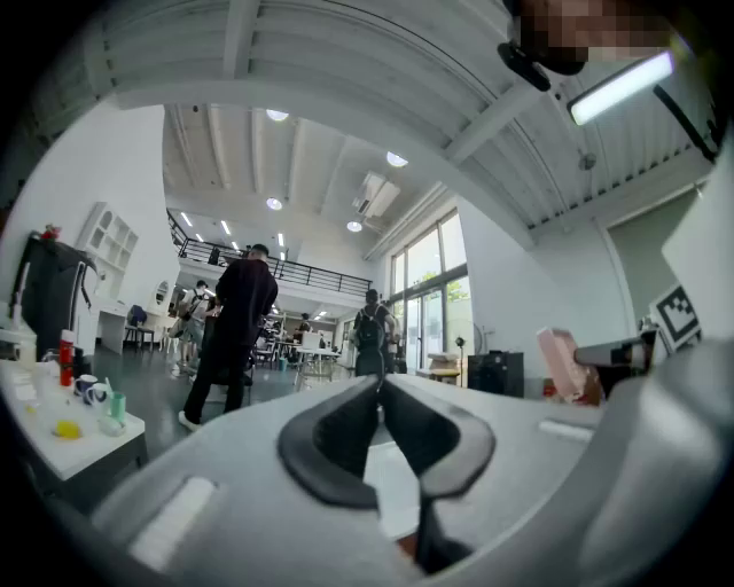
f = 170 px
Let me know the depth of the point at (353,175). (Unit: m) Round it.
4.6 meters from the camera.
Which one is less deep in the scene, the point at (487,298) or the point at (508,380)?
the point at (508,380)
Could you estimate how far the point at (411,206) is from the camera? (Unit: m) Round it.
I'd estimate 4.9 meters.
